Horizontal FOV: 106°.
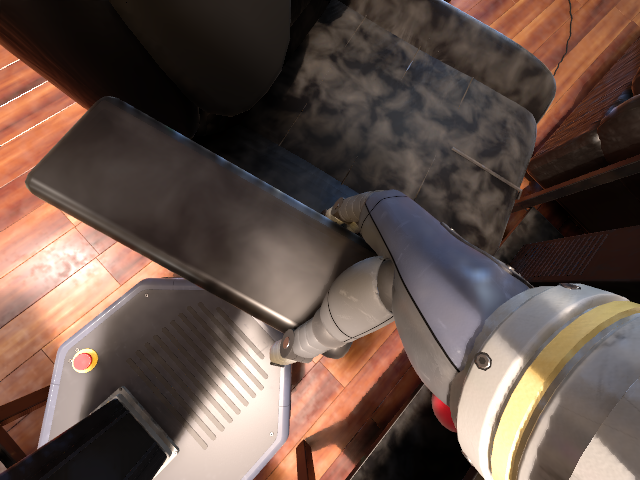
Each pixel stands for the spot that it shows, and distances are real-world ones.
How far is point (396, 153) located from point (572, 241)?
2.140 ft

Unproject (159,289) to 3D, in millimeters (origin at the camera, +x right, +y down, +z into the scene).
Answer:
(-365, 113, 549)

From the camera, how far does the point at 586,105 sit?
0.997 m

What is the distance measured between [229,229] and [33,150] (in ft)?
3.704

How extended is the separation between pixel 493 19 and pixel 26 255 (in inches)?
84.50

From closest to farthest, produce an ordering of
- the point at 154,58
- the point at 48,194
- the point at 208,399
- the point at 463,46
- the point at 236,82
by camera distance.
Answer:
the point at 48,194, the point at 154,58, the point at 236,82, the point at 463,46, the point at 208,399

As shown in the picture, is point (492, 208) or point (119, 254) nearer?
point (492, 208)

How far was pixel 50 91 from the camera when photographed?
2.765 feet

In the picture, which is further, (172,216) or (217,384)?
(217,384)

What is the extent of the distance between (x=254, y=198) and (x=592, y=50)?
2.047 metres

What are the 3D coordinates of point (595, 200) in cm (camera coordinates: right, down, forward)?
(100.8, -14.5, 88.3)

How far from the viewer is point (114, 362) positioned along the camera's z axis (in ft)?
1.679

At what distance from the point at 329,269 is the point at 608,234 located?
2.764 feet

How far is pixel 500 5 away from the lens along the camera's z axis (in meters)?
1.218

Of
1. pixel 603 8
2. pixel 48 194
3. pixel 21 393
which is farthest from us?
pixel 603 8

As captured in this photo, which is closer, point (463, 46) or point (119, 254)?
point (463, 46)

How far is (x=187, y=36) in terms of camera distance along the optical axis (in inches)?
8.40

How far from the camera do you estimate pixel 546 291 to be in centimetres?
6.0

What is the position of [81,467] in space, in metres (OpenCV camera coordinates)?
(-0.351, 0.335, 0.356)

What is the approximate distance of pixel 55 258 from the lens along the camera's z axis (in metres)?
0.753

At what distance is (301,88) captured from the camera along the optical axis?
41.7 centimetres

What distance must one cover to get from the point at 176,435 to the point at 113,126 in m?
0.610

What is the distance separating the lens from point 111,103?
17.2 centimetres
